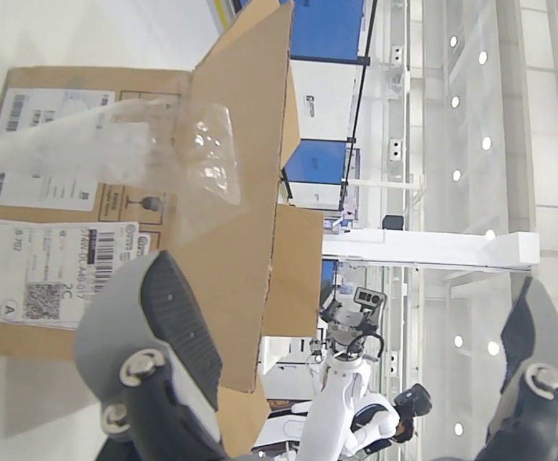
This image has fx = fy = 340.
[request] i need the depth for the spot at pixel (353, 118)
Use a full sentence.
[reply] Looking through the camera, the spot at pixel (353, 118) is about 3843 millimetres away.
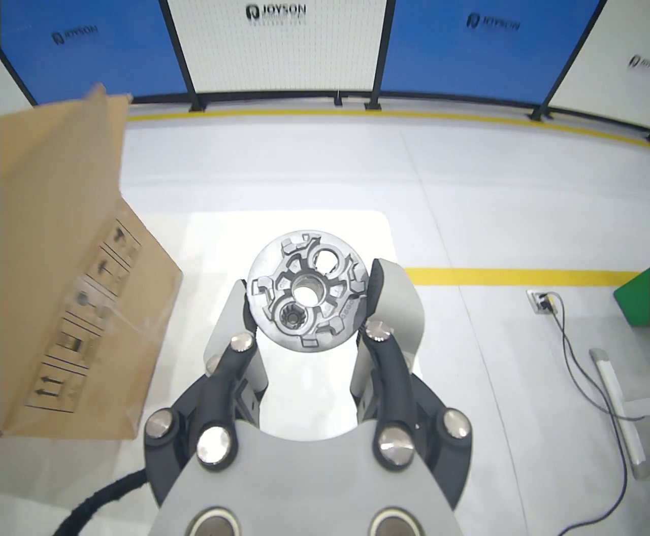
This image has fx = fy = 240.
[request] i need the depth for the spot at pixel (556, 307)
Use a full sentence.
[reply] Looking through the camera, the spot at pixel (556, 307) is about 1029 millimetres away.
